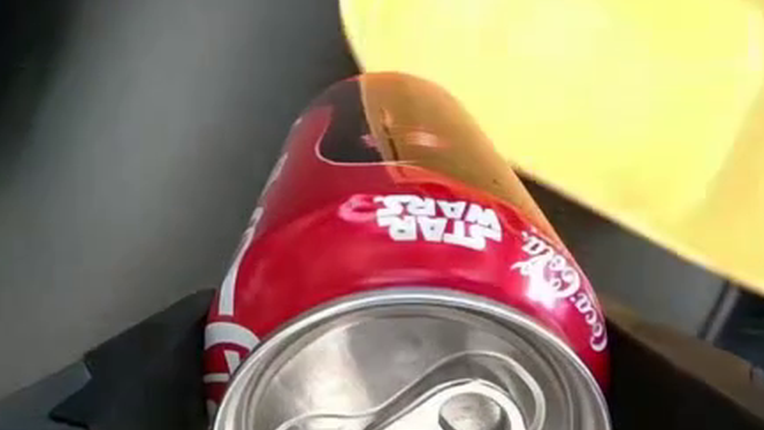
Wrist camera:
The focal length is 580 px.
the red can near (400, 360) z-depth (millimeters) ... 77
